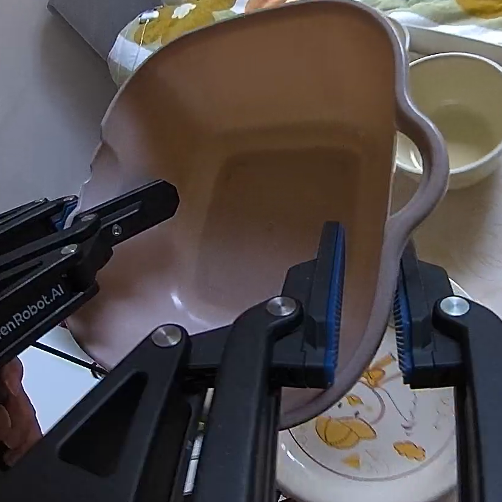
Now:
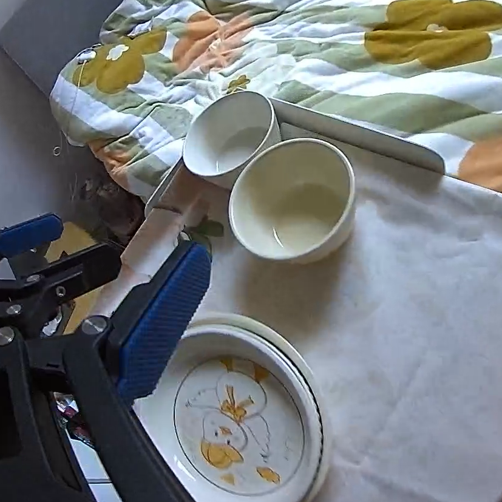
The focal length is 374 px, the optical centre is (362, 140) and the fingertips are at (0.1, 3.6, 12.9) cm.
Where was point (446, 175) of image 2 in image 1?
out of view
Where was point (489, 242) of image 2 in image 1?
out of view
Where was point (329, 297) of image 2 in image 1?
[480, 228]
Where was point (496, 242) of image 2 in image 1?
out of view
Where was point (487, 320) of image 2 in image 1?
out of view
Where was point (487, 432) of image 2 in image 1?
out of view
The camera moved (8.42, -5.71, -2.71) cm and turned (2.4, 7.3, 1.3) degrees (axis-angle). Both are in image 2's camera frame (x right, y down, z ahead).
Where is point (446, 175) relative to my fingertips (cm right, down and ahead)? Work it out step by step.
Same point in image 1: out of view, so can't triangulate
Estimated depth ≈ 32.6 cm
Right of the camera ≈ 7.5 cm
Down from the camera ≈ 3.1 cm
From the fingertips = (right, down, depth) − fingertips = (7.5, 3.1, 32.6) − (0.1, 3.6, 12.9) = (7.4, -0.5, 19.7) cm
Would the fingertips close on that exact spot? no
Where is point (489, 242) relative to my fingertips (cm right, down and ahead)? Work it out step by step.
Same point in image 1: out of view, so can't triangulate
Estimated depth ≈ 28.6 cm
Right of the camera ≈ 10.4 cm
Down from the camera ≈ 8.4 cm
From the fingertips = (right, down, depth) − fingertips = (10.4, 8.4, 28.6) − (0.1, 3.6, 12.9) = (10.3, 4.8, 15.7) cm
Would the fingertips close on that exact spot? no
